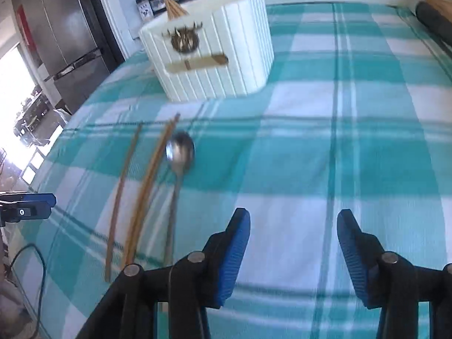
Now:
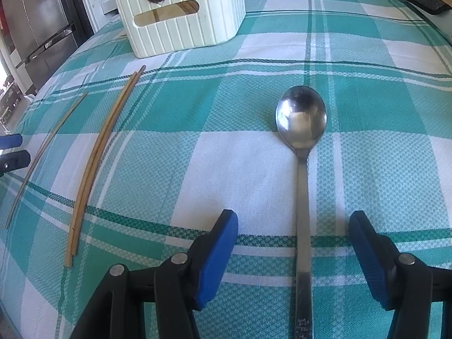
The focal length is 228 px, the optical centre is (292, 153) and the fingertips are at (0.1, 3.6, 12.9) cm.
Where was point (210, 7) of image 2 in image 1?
[239, 62]
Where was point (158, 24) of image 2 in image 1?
[189, 74]
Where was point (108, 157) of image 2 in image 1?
[153, 209]
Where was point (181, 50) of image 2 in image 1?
[213, 99]
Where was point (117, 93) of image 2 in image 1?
[155, 140]
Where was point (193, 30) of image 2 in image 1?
[224, 82]
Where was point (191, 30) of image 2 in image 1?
[222, 81]
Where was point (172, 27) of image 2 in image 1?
[204, 78]
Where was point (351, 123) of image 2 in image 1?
[372, 187]
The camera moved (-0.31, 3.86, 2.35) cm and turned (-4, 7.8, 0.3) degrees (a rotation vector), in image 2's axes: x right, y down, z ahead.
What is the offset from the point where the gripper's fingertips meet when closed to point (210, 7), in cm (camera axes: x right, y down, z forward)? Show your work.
Same point in image 1: (239, 62)
Lens distortion: too large to triangulate
Depth ≈ 20.6 cm
Right of the camera ≈ -9.2 cm
Down from the camera ≈ -16.4 cm
Offset = (right, down, depth) − fingertips = (-9.2, -16.4, 20.6) − (0.1, 3.6, 12.9) = (-9.3, -20.0, 7.7) cm
Would closing now pinch that exact spot? no
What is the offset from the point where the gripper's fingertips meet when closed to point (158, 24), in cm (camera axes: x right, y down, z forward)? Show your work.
Same point in image 1: (189, 74)
Lens distortion: too large to triangulate
Depth ≈ 21.0 cm
Right of the camera ≈ -16.4 cm
Down from the camera ≈ -15.8 cm
Offset = (right, down, depth) − fingertips = (-16.4, -15.8, 21.0) − (0.1, 3.6, 12.9) = (-16.5, -19.4, 8.1) cm
Would closing now pinch that exact spot? no
